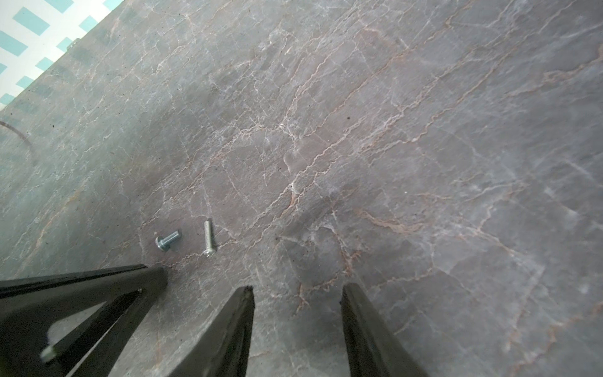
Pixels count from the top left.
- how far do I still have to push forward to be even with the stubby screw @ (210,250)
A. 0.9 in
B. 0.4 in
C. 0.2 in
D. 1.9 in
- D
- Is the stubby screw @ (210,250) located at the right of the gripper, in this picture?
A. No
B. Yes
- A
